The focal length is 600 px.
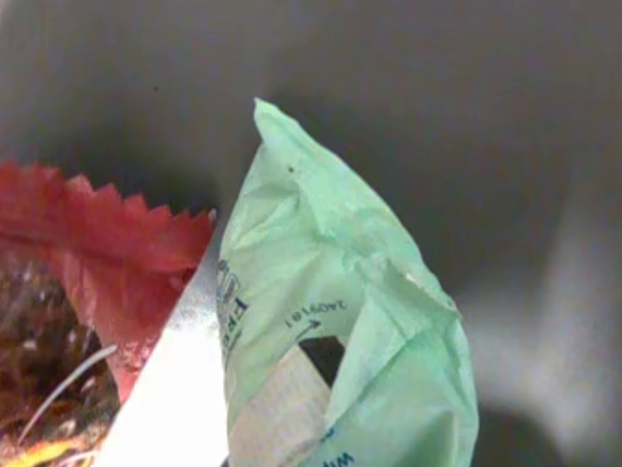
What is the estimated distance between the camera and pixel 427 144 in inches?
3.79

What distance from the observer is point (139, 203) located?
87 millimetres

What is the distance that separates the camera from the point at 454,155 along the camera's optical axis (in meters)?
0.097

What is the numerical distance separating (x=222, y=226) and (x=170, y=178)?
0.036 ft

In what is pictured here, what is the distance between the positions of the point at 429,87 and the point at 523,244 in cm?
3.3

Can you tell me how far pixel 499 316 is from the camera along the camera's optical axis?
0.110m

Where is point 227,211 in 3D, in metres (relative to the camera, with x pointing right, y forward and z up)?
(-0.013, 0.097, 0.004)

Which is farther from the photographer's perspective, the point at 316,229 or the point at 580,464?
the point at 580,464

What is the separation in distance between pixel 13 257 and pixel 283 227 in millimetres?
34

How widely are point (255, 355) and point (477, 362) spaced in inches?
2.23

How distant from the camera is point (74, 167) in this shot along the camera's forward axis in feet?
0.305

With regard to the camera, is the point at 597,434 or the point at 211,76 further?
the point at 597,434

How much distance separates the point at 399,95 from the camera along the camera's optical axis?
0.093 meters

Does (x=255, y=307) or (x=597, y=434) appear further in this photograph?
(x=597, y=434)

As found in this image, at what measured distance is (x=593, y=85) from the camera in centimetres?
9.5

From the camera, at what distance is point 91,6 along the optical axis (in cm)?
8.4

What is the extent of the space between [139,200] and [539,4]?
0.217ft

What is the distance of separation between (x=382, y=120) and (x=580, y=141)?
3.4 centimetres

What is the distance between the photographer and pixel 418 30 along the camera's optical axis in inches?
3.52

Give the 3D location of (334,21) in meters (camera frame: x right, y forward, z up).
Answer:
(0.004, 0.088, 0.031)

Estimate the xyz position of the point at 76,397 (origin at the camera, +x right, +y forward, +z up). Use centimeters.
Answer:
(-3.2, 8.4, -2.3)
